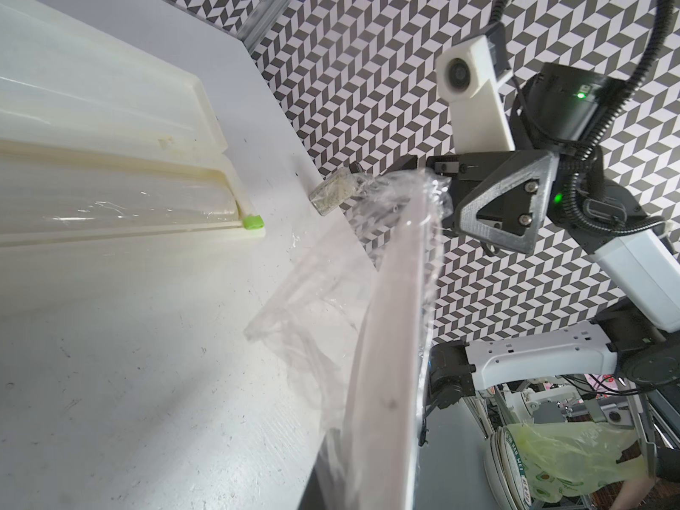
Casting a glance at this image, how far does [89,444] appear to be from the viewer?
0.594 feet

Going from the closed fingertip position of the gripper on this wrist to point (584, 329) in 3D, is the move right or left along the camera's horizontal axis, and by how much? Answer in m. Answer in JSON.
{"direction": "right", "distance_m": 0.346}

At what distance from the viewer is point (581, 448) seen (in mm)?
671

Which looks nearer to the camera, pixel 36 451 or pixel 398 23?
pixel 36 451

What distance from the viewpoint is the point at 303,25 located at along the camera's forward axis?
0.65 m

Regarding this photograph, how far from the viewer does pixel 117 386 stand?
0.21m

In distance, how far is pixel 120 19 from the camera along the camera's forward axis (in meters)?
0.36

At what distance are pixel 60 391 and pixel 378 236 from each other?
0.24m

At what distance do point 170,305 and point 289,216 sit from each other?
27.7 cm

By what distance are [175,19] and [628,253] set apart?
0.73 m

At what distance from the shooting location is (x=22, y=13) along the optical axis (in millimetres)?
214

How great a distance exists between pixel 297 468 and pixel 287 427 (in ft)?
0.13

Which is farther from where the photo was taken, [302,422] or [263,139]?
[263,139]

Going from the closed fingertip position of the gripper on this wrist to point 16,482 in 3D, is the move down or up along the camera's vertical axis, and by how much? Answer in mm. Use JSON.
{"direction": "down", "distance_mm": 69}

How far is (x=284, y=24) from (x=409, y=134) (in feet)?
1.23

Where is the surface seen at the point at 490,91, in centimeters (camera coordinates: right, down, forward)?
(10.4, -10.6, 20.7)

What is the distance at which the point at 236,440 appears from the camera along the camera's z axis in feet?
0.86

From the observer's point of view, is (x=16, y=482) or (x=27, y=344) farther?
(x=27, y=344)

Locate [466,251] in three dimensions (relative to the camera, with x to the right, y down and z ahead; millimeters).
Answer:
(302, -7, 710)

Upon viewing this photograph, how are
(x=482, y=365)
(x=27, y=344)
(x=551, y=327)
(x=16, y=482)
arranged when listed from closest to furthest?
(x=16, y=482)
(x=27, y=344)
(x=482, y=365)
(x=551, y=327)

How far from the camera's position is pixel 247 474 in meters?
0.26

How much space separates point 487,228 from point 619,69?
58.7 centimetres

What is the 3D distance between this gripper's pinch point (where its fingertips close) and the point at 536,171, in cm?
17.7

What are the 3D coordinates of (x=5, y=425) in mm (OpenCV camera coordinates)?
(-198, 94, 155)

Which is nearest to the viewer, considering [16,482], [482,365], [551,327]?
[16,482]

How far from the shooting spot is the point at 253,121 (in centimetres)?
56.7

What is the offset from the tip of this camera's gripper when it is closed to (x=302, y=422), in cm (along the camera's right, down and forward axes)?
(-4.0, 13.4, 24.0)
